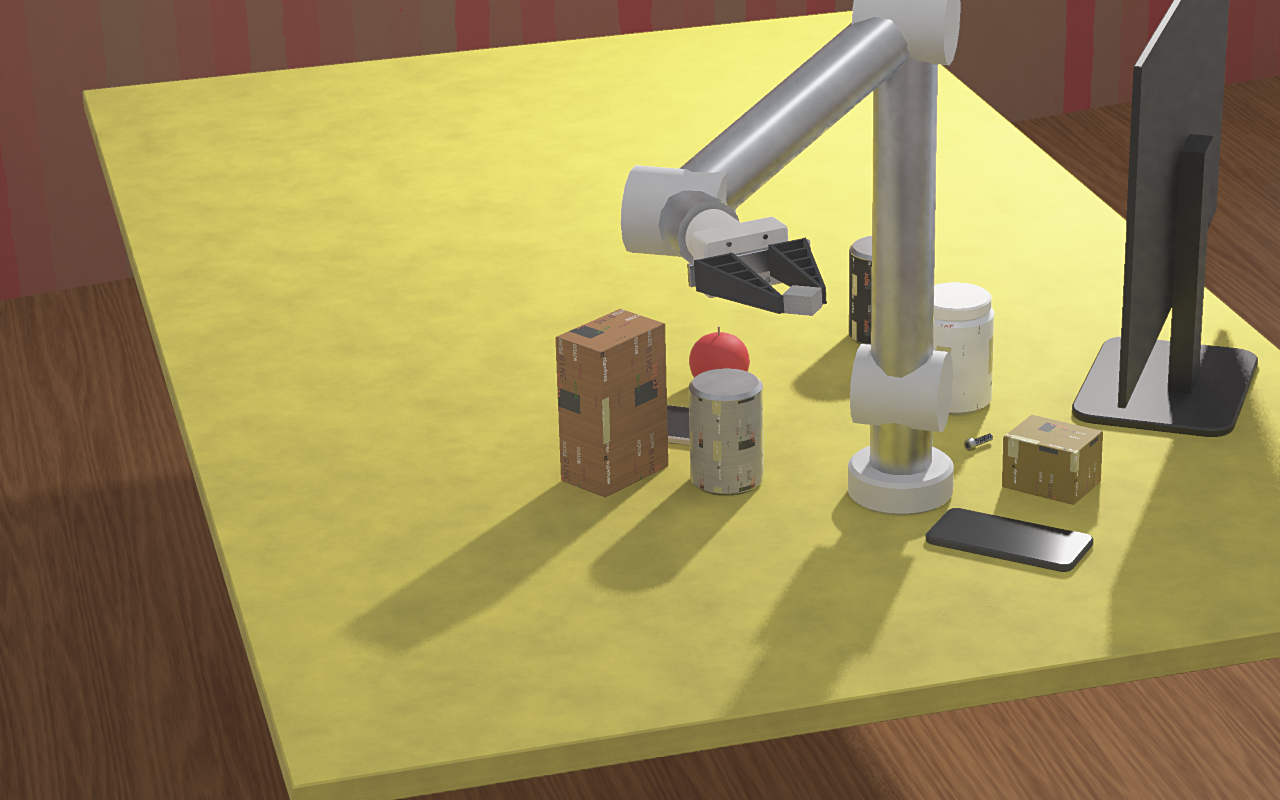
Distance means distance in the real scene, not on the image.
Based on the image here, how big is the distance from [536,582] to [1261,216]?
144.62 inches

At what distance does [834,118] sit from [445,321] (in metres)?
0.81

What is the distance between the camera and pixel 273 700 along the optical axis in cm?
260.2

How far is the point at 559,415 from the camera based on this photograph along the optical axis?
2.96 meters

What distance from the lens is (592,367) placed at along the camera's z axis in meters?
2.90

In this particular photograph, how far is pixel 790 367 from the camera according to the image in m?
3.24

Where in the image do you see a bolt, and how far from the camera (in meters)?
(978, 441), 3.033 meters

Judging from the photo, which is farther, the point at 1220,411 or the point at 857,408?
the point at 1220,411

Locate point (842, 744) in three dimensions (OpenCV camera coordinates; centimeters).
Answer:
(29.3, 49.8, 426.1)

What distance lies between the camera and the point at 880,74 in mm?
2708

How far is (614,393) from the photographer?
114.96 inches

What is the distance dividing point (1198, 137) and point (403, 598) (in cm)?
96.7

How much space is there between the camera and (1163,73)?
2.86m

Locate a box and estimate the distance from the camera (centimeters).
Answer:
(612,402), 292.1 centimeters

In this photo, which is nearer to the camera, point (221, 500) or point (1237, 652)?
point (1237, 652)

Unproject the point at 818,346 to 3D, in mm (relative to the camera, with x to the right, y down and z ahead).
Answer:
(199, -60, 3288)

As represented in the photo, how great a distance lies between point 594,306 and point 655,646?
0.81 metres

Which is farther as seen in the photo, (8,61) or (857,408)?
(8,61)

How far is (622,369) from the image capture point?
2919mm
